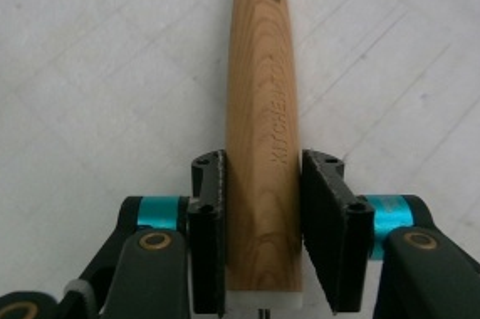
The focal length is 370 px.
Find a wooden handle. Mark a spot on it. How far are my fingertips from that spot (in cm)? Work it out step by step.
Where the fingertips would meet: pixel (255, 190), depth ≈ 11.2 cm
Wooden handle: pixel (262, 113), depth ≈ 9.3 cm
Ahead = object depth − fingertip depth = 9.3 − 11.2 = -1.9 cm
Right of the fingertips ≈ 0.0 cm
Down from the fingertips ≈ -2.1 cm
Total distance = √(ahead² + right² + down²) = √((-1.9)² + 0.0² + (-2.1)²) = 2.8 cm
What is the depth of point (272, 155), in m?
0.090
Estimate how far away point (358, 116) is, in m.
0.124
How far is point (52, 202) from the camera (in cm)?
11.6
